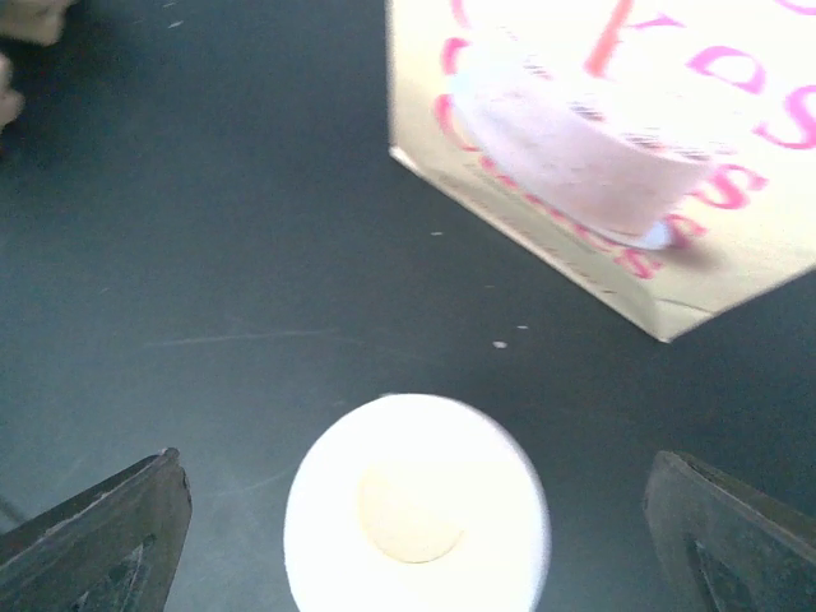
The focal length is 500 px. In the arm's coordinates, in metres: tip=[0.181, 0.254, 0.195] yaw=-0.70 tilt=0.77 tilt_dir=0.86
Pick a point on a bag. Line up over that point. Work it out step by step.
Bag: at (633, 139)
Where the gripper would land: (413, 474)
Gap right in the picture ≈ 0.077 m
Gap up in the picture ≈ 0.112 m
Picture right, in the arm's axes = (cos(yaw), sin(yaw)) = (cos(-0.70), sin(-0.70)) = (0.765, -0.644)
Picture up, in the arm's axes = (-sin(yaw), cos(yaw)) = (0.644, 0.765)
Move = gap right * picture right + gap up * picture up = 0.077 * (0.765, -0.644) + 0.112 * (0.644, 0.765) = (0.131, 0.036) m
Target = tip + move = (0.181, 0.254) + (0.131, 0.036) = (0.312, 0.290) m
Length of the move = sqrt(0.131^2 + 0.036^2) = 0.136 m
Lined up before the move (within 0.02 m)? 0.136 >= 0.02, so no
